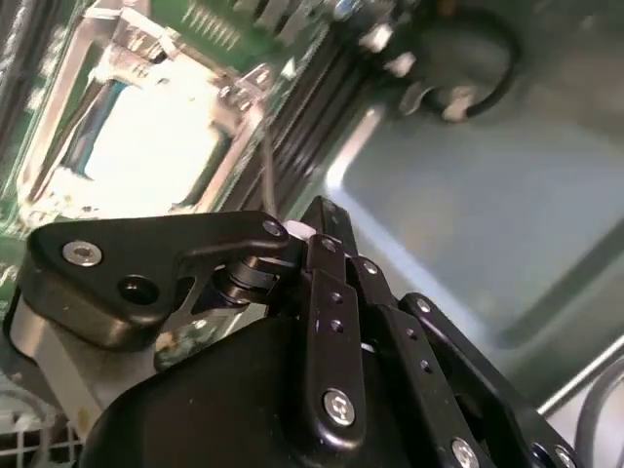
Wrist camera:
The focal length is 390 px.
pixel (x=280, y=409) camera distance: 6cm
which nearer pixel (x=75, y=390) or pixel (x=206, y=224): Pixel (x=75, y=390)
farther-by the bright pale square @ (x=156, y=145) vs pixel (x=302, y=432): 10cm
depth at pixel (x=229, y=217): 10cm
pixel (x=288, y=263) distance from viewpoint: 11cm
depth reading for pixel (x=211, y=196): 19cm
